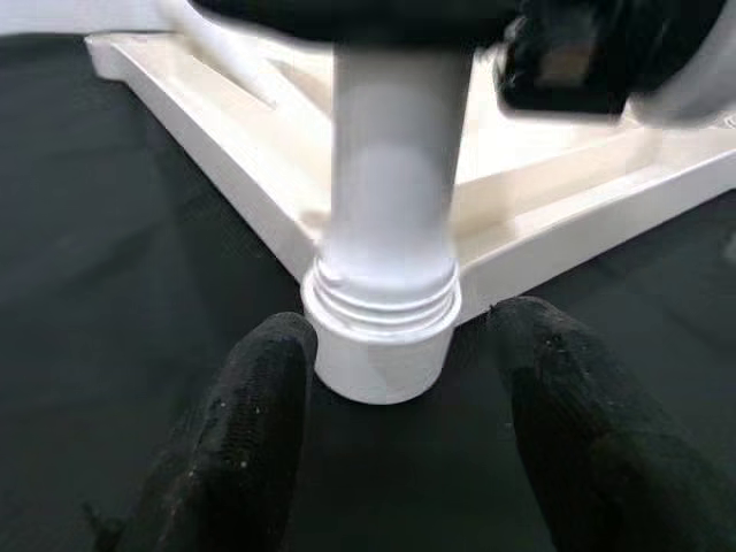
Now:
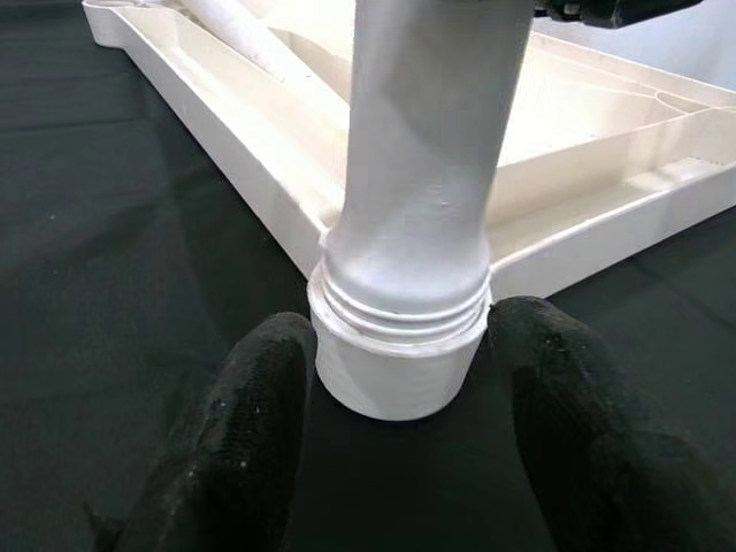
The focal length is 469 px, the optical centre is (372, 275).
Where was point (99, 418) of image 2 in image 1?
[107, 423]
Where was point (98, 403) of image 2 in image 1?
[106, 409]
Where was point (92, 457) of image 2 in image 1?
[101, 458]
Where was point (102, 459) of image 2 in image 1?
[111, 460]
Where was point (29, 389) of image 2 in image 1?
[39, 399]
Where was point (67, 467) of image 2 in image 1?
[77, 469]
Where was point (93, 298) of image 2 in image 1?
[99, 314]
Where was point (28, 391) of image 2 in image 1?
[38, 401]
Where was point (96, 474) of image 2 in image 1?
[105, 474]
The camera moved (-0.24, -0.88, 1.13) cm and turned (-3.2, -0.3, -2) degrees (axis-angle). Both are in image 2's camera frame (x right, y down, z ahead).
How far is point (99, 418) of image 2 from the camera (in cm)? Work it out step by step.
Same point in image 1: (107, 423)
Lens distortion: small
With the camera's turn undone = (107, 423) rotated by (3.2, 0.3, 2) degrees = (110, 385)
Disparity in y = 385 − 418 = -33 px
Pixels from centre = 385 − 275 = 110 px
Depth = (focal length × move down − pixels from centre × move ahead) ÷ disparity = (469 × (-0.88) − 110 × 1.13) ÷ (-33) = (-412.72 − 124.3) ÷ (-33) = -537.02 ÷ (-33) = 16.3 cm
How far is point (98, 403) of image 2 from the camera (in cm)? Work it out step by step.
Same point in image 1: (106, 409)
Lens distortion: small
With the camera's turn undone = (106, 409) rotated by (3.2, 0.3, 2) degrees = (109, 372)
Disparity in y = 372 − 403 = -31 px
Pixels from centre = 372 − 275 = 97 px
Depth = (focal length × move down − pixels from centre × move ahead) ÷ disparity = (469 × (-0.88) − 97 × 1.13) ÷ (-31) = (-412.72 − 109.61) ÷ (-31) = -522.33 ÷ (-31) = 16.8 cm
